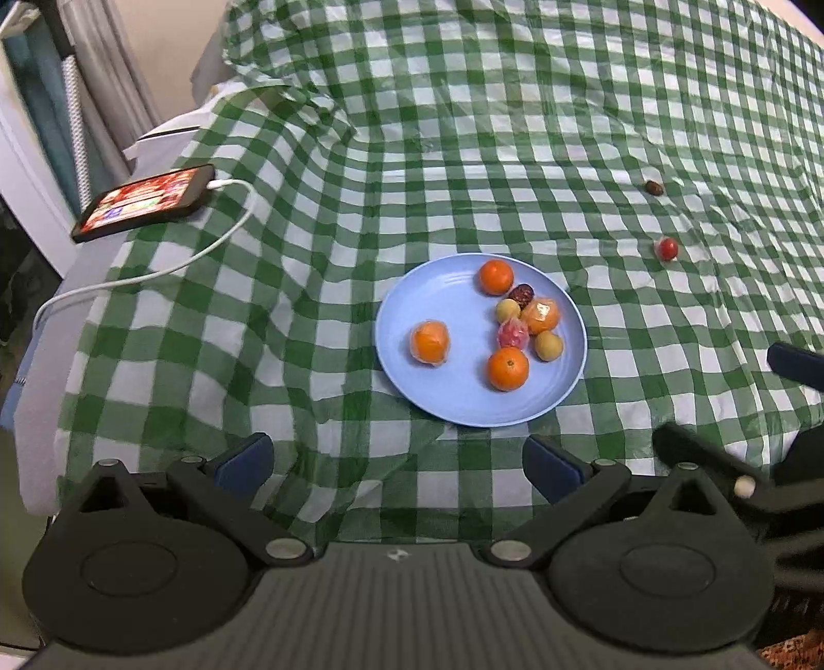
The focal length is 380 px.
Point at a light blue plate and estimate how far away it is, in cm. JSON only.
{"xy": [442, 289], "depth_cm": 39.7}
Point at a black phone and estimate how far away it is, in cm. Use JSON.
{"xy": [170, 196], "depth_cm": 28.4}
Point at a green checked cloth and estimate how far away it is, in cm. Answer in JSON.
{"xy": [396, 136], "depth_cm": 57.2}
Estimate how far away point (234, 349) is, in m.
0.266
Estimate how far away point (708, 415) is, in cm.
28.0
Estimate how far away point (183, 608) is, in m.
0.039
